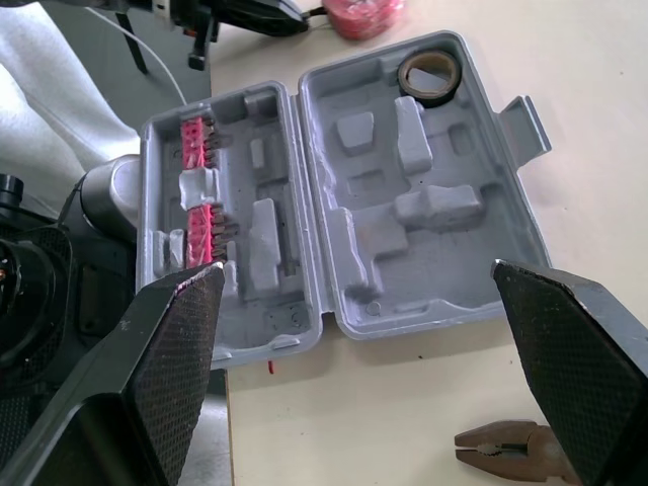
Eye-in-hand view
A person stands in front of the camera, facing it. Which of their hands, left or right, is nearer to the tape roll?
Options: right | left
left
Suppose the tape roll gets nudged to the right in the picture; would it end up more centred?
Options: no | yes
no
